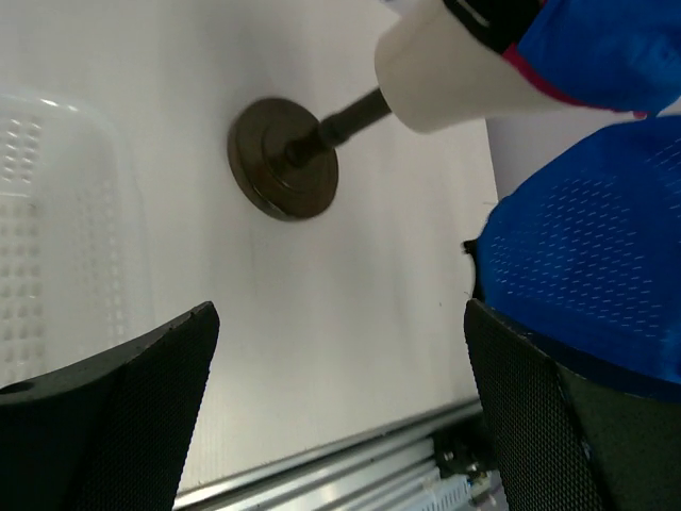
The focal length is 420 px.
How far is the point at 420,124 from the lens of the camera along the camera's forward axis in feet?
1.151

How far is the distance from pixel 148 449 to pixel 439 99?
301 mm

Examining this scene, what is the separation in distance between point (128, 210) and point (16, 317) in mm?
126

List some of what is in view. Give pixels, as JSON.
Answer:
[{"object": "white mesh basket", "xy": [53, 224]}]

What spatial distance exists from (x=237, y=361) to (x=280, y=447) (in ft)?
0.352

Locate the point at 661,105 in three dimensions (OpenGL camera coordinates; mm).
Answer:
(184, 89, -239)

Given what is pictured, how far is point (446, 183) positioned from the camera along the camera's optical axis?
30.68 inches

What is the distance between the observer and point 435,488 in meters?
0.602

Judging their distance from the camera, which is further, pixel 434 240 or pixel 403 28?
pixel 434 240

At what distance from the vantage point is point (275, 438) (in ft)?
1.459

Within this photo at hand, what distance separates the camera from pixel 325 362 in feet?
1.671

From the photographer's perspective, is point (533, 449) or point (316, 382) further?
point (316, 382)

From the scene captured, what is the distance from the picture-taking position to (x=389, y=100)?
34.5 centimetres

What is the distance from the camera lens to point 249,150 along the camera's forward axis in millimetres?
461

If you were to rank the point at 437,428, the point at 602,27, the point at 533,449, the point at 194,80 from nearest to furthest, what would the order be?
1. the point at 533,449
2. the point at 602,27
3. the point at 194,80
4. the point at 437,428

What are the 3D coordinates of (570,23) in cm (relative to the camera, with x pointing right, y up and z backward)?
(11.1, 11.5, -20.1)

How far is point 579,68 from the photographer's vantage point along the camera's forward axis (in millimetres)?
218

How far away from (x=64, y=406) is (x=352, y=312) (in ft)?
1.620
